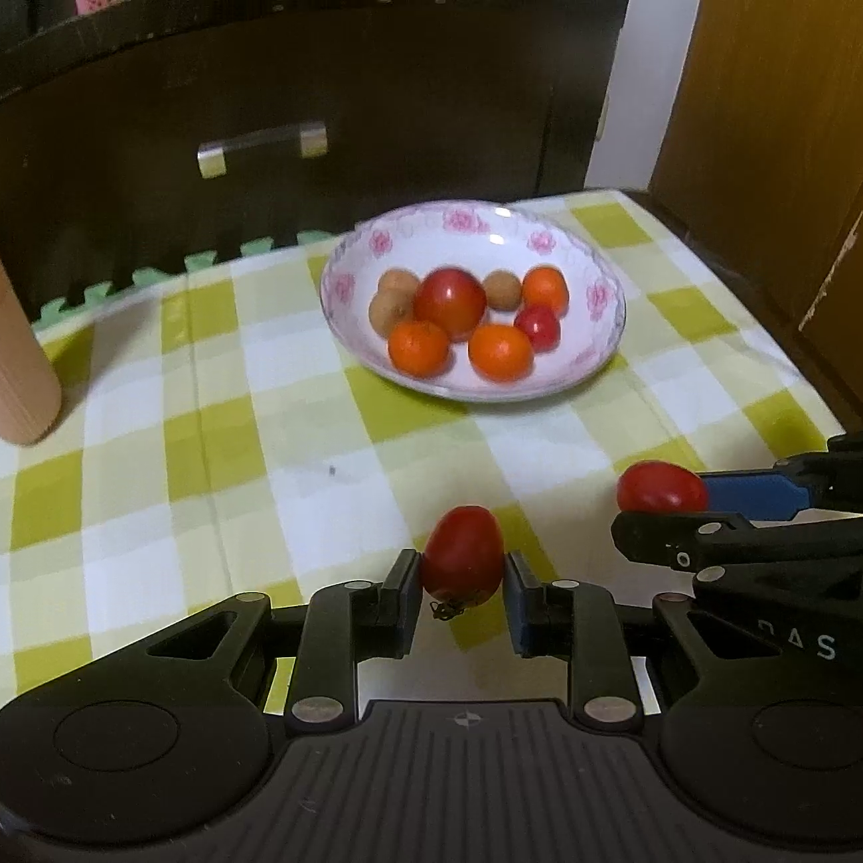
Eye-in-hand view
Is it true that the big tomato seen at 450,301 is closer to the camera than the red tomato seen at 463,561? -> No.
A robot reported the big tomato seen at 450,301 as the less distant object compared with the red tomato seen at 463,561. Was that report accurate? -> No.
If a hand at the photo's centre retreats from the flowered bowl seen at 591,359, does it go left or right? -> Left.
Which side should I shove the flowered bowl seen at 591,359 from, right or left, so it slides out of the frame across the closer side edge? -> Left.
